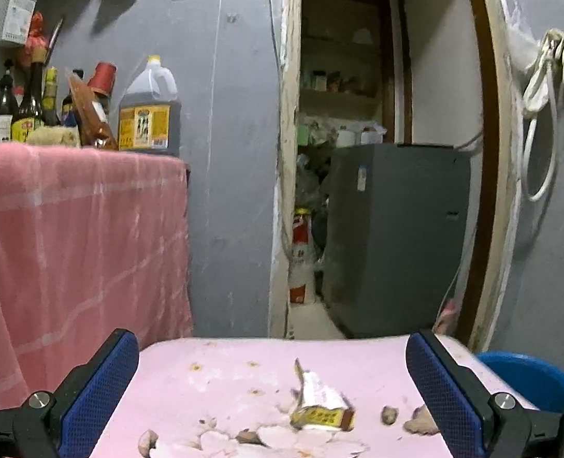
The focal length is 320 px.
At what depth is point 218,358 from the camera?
0.345m

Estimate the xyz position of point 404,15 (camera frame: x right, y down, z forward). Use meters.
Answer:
(0.837, -1.446, 1.675)

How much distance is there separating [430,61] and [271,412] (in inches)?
73.20

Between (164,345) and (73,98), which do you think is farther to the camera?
(73,98)

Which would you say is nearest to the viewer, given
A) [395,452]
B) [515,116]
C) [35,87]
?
[395,452]

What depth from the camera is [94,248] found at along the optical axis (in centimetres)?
26.2

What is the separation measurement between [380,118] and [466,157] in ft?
2.958

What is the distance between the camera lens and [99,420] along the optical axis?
66 mm

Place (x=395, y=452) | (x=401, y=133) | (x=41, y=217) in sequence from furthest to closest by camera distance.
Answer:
(x=401, y=133) > (x=395, y=452) > (x=41, y=217)

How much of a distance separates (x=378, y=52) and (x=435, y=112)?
736mm

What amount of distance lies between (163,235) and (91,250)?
23.4 centimetres

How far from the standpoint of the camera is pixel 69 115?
0.518m

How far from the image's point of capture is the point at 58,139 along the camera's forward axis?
0.440 m

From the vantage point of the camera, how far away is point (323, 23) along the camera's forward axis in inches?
72.93

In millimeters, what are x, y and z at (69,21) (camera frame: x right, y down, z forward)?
(-583, -594, 597)

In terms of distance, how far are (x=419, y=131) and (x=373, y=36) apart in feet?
2.649

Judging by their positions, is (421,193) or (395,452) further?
(421,193)

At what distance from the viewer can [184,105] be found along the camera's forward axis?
0.685 metres

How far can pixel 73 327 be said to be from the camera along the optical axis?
0.737 feet

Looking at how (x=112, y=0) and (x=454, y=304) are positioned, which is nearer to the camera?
(x=112, y=0)

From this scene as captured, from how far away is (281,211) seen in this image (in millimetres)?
763

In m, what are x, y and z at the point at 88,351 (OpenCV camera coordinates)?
(-0.188, 0.118, 0.251)

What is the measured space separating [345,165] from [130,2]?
1080 millimetres
